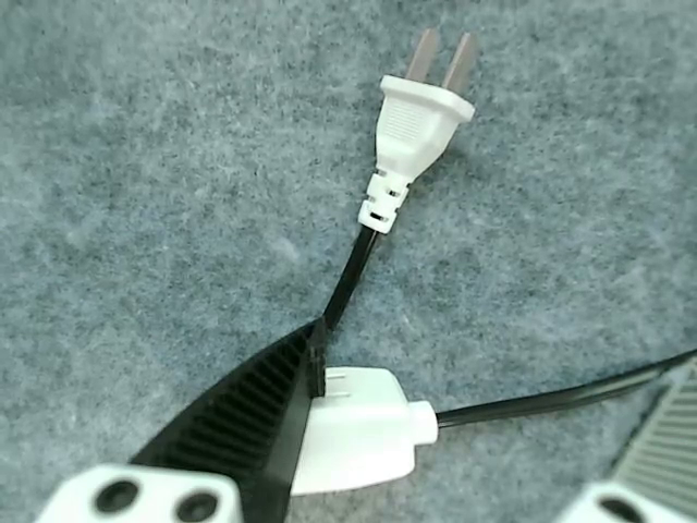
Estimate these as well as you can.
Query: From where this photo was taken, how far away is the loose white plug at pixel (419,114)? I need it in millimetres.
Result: 121 millimetres.
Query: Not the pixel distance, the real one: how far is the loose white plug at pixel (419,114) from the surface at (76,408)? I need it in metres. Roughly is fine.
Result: 0.13 metres
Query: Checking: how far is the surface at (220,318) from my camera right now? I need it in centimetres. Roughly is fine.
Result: Its depth is about 14 centimetres.
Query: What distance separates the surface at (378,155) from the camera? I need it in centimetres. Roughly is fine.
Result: Around 13 centimetres.
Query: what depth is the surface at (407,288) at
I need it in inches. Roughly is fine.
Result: The camera is 5 inches from the surface at (407,288).
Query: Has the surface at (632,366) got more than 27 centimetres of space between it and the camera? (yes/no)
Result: No.
